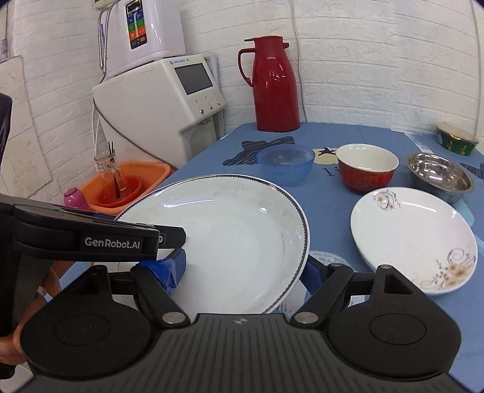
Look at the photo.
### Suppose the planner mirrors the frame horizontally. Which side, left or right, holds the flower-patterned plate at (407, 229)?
left

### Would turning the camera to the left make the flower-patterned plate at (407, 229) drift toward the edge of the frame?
yes

